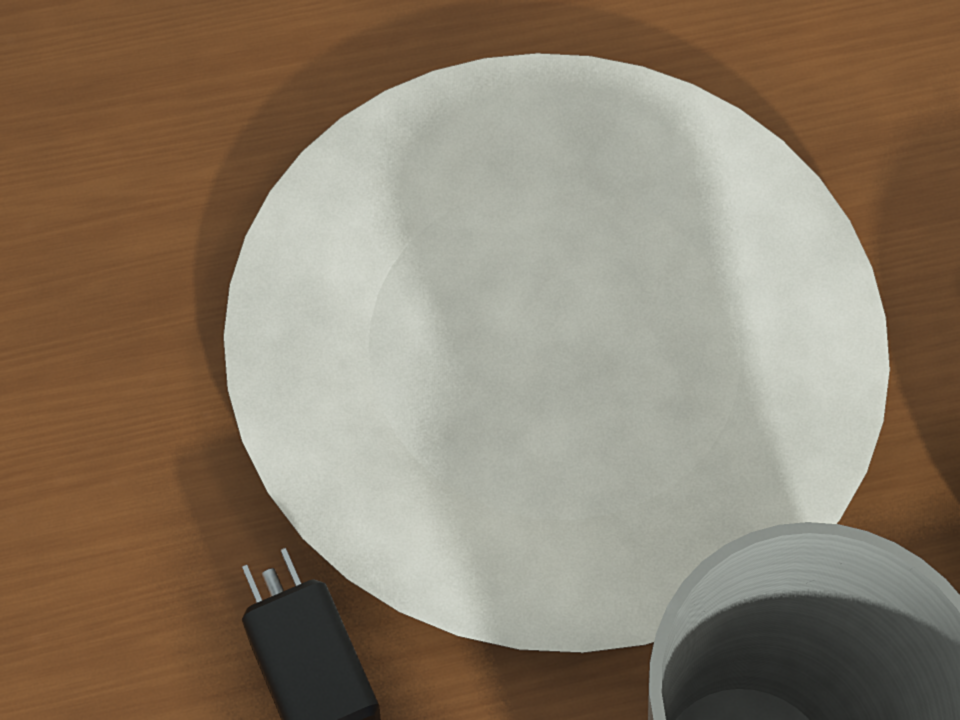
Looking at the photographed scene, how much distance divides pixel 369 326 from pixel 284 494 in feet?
0.237

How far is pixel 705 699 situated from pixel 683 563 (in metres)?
0.043

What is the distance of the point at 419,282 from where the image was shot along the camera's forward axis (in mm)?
568

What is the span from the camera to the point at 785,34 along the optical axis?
2.047 feet

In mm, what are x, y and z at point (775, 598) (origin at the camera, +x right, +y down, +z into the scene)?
(82, 66, 452)

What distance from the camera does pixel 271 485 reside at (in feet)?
1.707

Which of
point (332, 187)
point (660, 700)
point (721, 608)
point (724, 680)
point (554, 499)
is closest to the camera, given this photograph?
point (660, 700)

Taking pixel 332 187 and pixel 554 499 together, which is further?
pixel 332 187

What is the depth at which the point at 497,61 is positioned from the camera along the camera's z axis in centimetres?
59.3

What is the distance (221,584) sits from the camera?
524 mm

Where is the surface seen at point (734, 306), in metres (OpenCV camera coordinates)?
(0.088, -0.019, 0.568)

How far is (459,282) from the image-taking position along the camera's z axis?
56.9 cm

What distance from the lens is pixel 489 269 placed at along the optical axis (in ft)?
1.875

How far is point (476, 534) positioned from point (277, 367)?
8.7cm

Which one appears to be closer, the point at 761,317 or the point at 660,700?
the point at 660,700

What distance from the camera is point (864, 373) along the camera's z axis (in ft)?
1.790

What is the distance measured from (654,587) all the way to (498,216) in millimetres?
148
